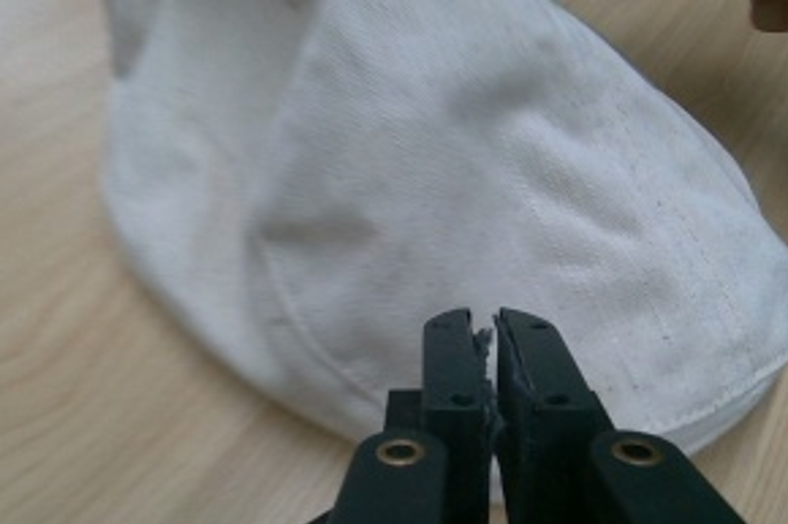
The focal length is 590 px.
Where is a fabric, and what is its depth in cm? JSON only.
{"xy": [392, 161], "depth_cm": 12.9}
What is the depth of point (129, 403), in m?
0.166
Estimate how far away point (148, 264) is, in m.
0.174
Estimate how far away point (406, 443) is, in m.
0.073
